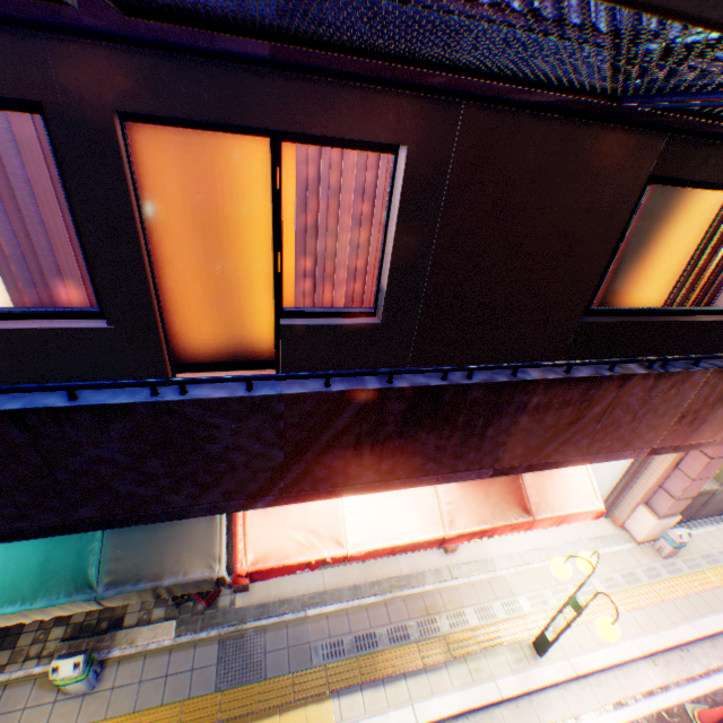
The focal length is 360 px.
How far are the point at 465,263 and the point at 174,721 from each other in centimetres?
696

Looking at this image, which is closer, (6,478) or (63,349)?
(6,478)

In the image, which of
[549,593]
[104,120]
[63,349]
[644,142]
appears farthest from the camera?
[549,593]

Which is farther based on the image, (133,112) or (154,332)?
(154,332)

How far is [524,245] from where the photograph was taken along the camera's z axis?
3.77m

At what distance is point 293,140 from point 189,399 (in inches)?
85.6

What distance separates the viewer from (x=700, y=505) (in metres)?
8.20

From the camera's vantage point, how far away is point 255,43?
1.95 metres

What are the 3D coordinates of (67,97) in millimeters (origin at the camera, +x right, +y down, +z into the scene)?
(-1937, -1736, 2379)

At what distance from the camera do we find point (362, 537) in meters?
4.45

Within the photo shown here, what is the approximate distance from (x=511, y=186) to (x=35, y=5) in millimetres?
3397

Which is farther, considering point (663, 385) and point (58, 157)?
point (663, 385)

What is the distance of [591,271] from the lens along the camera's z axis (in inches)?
163

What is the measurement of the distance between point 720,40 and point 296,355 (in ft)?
11.3

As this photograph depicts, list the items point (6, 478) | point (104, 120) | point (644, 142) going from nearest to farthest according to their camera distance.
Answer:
point (6, 478) < point (104, 120) < point (644, 142)

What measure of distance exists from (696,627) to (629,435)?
600cm

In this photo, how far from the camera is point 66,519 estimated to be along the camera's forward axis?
2.59 meters

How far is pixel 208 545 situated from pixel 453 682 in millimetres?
4500

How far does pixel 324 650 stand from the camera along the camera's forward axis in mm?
5719

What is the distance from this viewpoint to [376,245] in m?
3.78

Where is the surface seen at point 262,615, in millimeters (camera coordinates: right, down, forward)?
(-1646, 4223, 6020)

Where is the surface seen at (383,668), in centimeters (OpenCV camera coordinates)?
(34, 476, 561)

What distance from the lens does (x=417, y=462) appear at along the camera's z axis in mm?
3174
